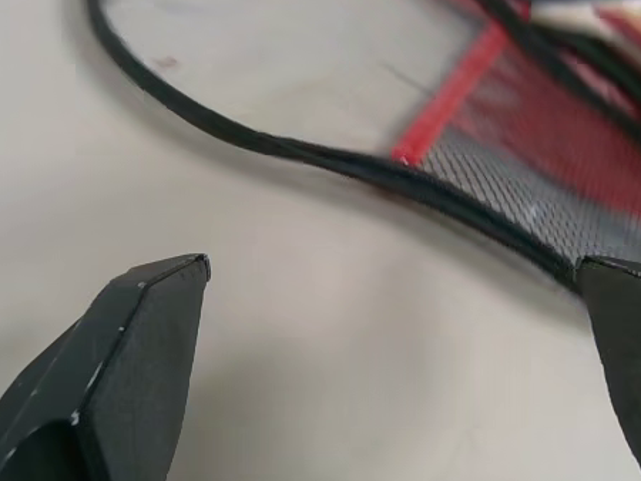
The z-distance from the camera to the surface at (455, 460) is 13 cm.
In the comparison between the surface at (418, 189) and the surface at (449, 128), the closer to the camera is the surface at (418, 189).
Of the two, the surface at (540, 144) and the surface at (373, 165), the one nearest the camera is the surface at (373, 165).
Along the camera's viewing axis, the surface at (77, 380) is 6 cm out.
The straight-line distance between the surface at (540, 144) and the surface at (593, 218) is 4 cm.
